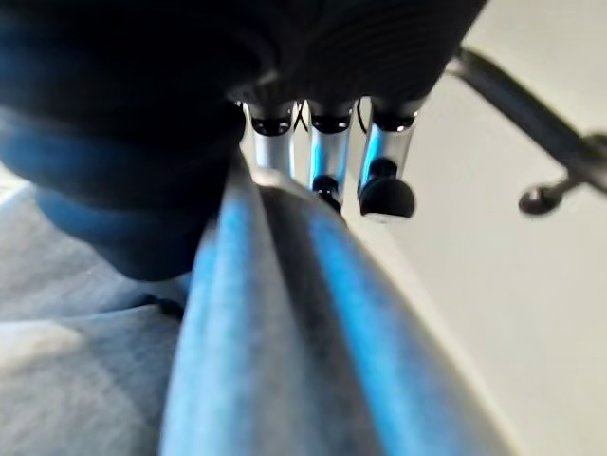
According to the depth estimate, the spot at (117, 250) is 7.7 cm from the camera.
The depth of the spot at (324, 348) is 6.1 cm.
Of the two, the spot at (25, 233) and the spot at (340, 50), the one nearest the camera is the spot at (340, 50).
